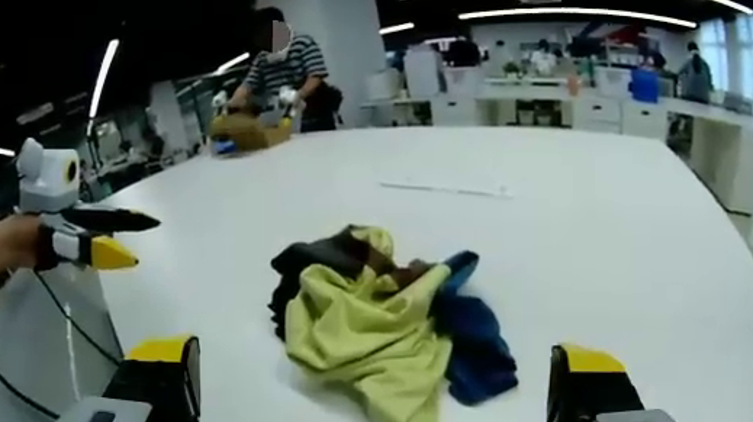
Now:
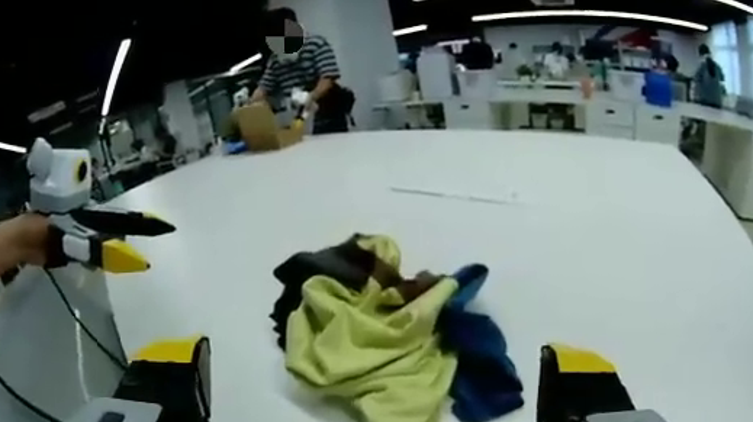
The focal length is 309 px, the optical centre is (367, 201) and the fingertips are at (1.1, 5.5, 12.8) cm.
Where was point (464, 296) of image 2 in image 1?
[456, 281]
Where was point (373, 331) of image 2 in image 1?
[371, 316]
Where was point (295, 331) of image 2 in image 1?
[293, 319]
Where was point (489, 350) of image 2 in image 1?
[484, 332]
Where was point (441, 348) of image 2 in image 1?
[436, 332]
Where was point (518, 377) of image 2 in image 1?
[511, 357]
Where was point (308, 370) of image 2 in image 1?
[309, 355]
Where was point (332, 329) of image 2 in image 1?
[330, 316]
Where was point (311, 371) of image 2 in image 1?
[311, 356]
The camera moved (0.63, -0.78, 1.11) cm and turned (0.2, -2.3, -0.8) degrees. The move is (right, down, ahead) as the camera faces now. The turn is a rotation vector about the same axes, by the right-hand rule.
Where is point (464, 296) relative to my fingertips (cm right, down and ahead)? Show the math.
Match in image 1: (456, 281)
Lens distortion: too large to triangulate
Estimated depth ≈ 26.5 cm
Right of the camera ≈ 8.9 cm
Down from the camera ≈ 8.8 cm
From the fingertips = (right, down, depth) − fingertips = (8.9, 8.8, 26.5) − (1.1, 5.5, 12.8) = (7.8, 3.3, 13.7) cm
If I closed now, would that point be between the fingertips? no
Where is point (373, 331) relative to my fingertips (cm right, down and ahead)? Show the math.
Match in image 1: (371, 316)
Lens distortion: too large to triangulate
Estimated depth ≈ 23.3 cm
Right of the camera ≈ 0.5 cm
Down from the camera ≈ 10.4 cm
From the fingertips = (right, down, depth) − fingertips = (0.5, 10.4, 23.3) − (1.1, 5.5, 12.8) = (-0.6, 4.9, 10.5) cm
If I closed now, would that point be between the fingertips? no
